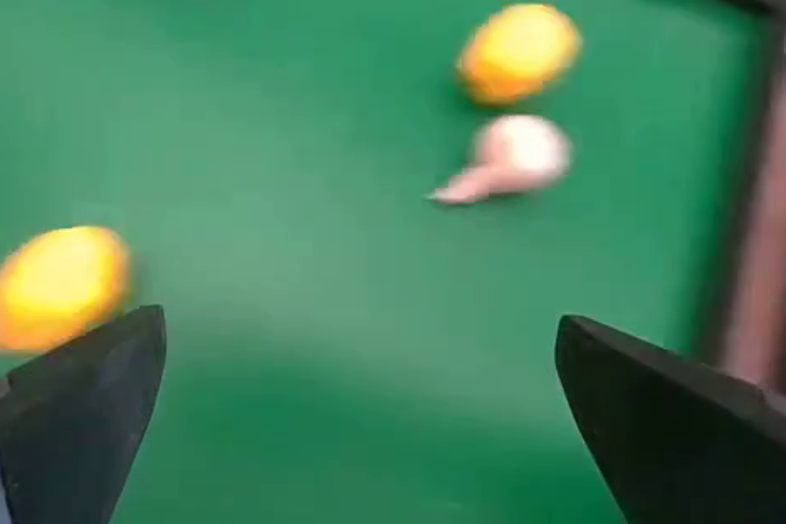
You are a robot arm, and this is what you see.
(1) Approach-axis distance from fingertips to the small garlic bulb, please.
[A] 0.414 metres [B] 0.219 metres
Solution: B
(2) Sideways adjustment for the small garlic bulb?
[A] left 0.109 metres [B] right 0.109 metres
Solution: B
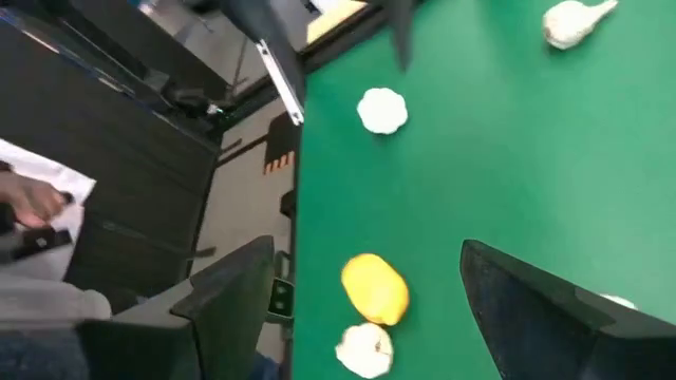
(3) Approach-axis distance from fingertips to the white garlic bulb at <364, 352>, please.
[A] 0.092 metres [B] 0.132 metres [C] 0.187 metres
Solution: B
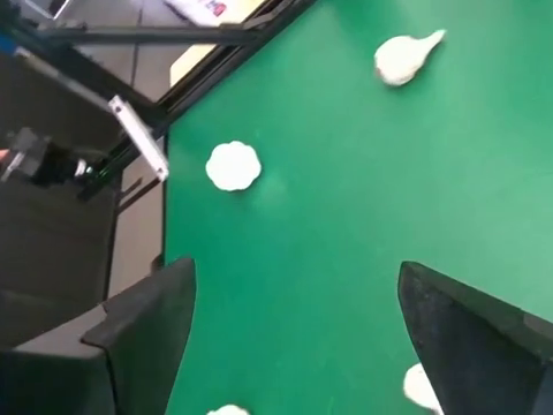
(4) Approach-axis distance from fingertips to the white garlic bulb at <401, 53>, please.
[A] 0.588 metres [B] 0.133 metres [C] 0.279 metres
Solution: C
